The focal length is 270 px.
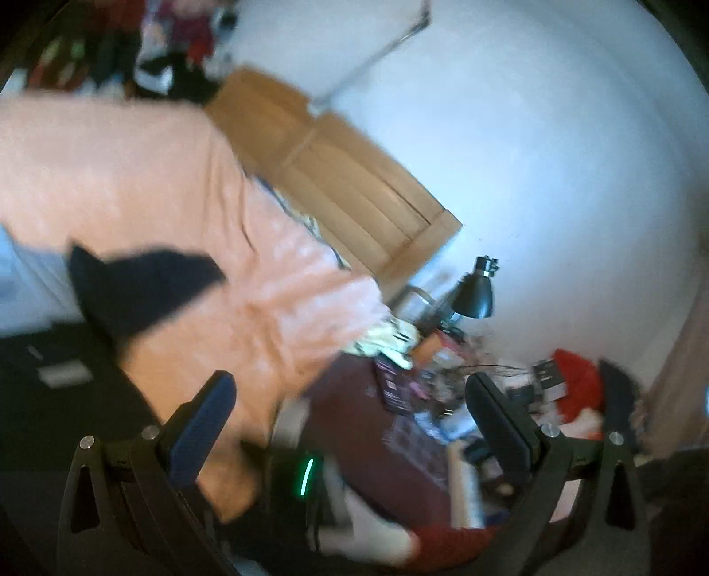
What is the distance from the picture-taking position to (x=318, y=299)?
0.641 meters

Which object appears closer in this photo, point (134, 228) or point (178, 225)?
point (134, 228)

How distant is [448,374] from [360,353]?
1.147 ft

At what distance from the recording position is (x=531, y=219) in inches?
35.03

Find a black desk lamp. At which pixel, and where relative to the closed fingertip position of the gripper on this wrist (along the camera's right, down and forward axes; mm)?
(477,292), offset (336, -42, 559)

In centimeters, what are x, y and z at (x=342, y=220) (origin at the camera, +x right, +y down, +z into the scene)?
(-4.3, -28.4, 102.2)

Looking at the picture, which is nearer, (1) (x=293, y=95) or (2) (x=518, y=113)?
(2) (x=518, y=113)

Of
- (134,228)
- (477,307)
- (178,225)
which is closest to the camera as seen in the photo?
(134,228)

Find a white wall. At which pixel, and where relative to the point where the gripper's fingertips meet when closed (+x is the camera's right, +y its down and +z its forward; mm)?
[553,155], offset (813, -601, 645)

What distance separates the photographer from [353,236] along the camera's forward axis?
40.18 inches

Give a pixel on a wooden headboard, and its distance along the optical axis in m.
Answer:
(346, 177), 1.006 m

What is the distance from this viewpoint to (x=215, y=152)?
2.546 feet

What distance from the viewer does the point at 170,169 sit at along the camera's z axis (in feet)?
2.051

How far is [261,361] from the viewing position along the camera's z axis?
474 millimetres

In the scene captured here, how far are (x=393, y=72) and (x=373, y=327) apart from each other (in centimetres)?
107.2

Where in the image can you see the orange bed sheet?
(132, 168)

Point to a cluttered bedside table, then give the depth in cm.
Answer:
(421, 398), 62.6 cm

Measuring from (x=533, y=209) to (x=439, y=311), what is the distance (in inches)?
22.67

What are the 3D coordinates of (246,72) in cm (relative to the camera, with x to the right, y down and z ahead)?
(-59.2, -122.8, 103.9)

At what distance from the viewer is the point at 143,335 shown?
332 millimetres

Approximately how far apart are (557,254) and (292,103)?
134.5cm

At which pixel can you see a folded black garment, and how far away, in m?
[142, 288], 0.380 m

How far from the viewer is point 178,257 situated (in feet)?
1.651
